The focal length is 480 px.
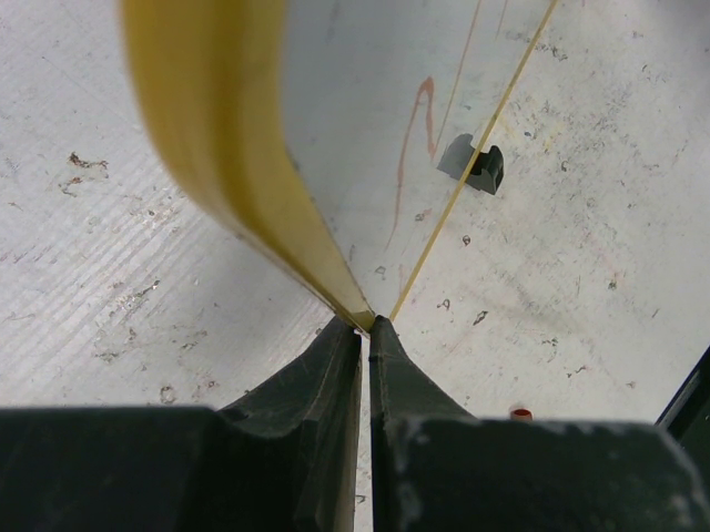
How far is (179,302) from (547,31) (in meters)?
0.246

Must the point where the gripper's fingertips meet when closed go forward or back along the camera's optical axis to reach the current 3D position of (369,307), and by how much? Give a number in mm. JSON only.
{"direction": "forward", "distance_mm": 102}

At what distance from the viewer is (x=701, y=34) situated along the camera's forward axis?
0.299 metres

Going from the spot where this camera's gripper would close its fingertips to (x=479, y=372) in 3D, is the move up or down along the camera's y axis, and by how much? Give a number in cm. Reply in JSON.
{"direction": "down", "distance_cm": 4.3}

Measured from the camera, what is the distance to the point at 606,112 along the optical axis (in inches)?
11.14

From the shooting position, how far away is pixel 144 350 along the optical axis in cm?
22.2

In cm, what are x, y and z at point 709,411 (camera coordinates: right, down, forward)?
(25.4, 10.4, 32.5)

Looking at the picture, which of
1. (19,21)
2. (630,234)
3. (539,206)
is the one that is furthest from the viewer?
(630,234)

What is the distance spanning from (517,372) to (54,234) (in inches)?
9.71

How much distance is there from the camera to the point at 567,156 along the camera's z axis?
278 millimetres

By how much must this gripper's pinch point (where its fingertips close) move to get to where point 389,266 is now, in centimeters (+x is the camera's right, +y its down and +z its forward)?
(1.6, -1.8, 10.3)

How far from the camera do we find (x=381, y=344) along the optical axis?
11.3 centimetres

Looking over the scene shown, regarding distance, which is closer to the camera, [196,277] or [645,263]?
[196,277]

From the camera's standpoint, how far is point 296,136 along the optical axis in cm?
23.7

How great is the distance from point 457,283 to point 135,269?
0.161 meters

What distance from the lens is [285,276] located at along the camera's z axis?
238 millimetres

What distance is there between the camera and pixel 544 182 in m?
0.274

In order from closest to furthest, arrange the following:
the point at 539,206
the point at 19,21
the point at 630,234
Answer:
the point at 19,21 → the point at 539,206 → the point at 630,234

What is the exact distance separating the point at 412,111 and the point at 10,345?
214 mm

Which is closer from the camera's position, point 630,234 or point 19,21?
point 19,21

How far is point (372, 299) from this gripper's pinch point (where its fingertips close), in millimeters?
102

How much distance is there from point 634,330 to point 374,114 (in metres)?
0.217

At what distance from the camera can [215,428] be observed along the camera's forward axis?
3.8cm

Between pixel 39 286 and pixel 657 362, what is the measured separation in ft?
1.169

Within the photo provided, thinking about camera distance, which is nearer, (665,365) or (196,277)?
(196,277)

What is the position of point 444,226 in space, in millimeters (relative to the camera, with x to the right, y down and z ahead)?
(49, -21, 259)

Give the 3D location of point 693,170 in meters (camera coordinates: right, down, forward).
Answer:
(0.226, -0.064, 0.306)
